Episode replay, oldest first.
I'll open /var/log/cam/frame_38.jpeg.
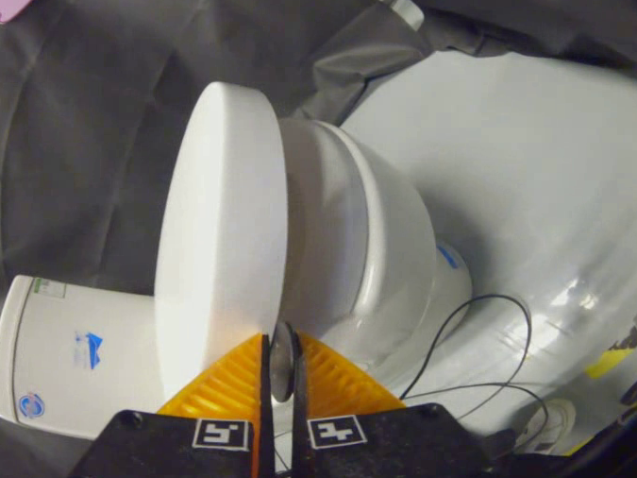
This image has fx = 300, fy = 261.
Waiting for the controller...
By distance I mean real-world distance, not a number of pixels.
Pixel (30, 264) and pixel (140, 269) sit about 458 millimeters from each other.
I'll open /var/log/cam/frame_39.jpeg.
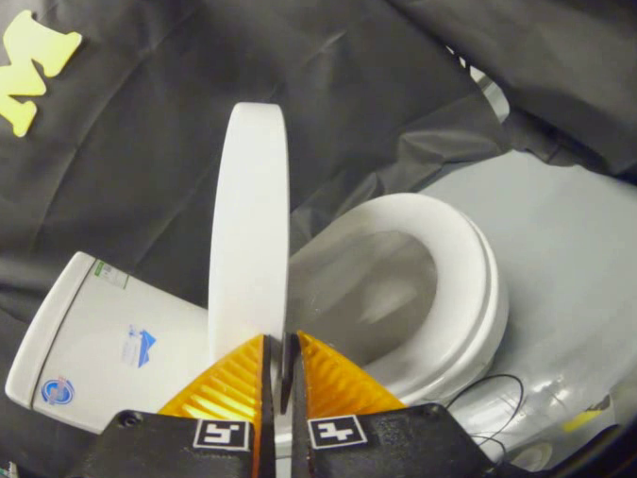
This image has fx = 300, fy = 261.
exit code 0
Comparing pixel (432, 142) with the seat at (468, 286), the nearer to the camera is the seat at (468, 286).
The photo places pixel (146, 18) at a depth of 521 millimeters.
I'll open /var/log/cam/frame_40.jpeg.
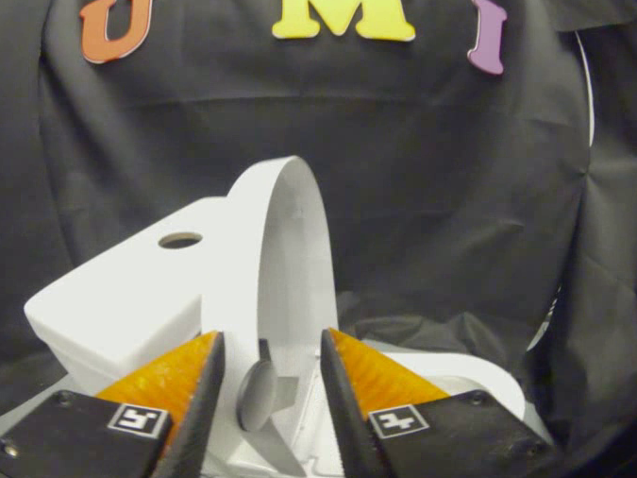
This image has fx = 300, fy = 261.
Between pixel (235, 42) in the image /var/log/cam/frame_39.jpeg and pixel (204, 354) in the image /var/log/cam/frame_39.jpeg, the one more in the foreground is pixel (204, 354) in the image /var/log/cam/frame_39.jpeg.
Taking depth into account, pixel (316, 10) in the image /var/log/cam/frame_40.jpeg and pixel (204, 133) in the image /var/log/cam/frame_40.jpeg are 531 millimeters apart.
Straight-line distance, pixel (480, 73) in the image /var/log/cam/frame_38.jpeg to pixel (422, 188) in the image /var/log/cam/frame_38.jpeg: 378 millimeters.
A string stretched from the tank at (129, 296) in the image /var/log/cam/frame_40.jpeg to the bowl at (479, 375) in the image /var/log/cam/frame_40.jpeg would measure 561 millimeters.
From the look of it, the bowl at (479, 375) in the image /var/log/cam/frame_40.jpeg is 444 millimeters from the camera.
